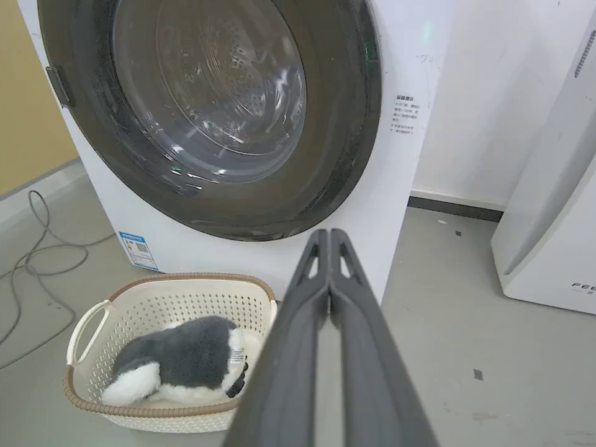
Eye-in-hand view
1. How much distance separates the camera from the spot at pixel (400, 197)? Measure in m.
Somewhere near 0.434 metres.
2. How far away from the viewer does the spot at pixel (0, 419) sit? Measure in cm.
53.8 centimetres from the camera.
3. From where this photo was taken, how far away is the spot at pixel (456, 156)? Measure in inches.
33.8 inches.
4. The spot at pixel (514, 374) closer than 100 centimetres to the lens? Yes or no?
Yes.
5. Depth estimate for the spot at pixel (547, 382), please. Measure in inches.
It's about 21.4 inches away.
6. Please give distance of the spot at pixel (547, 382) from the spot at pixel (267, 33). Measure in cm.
About 77.9 centimetres apart.
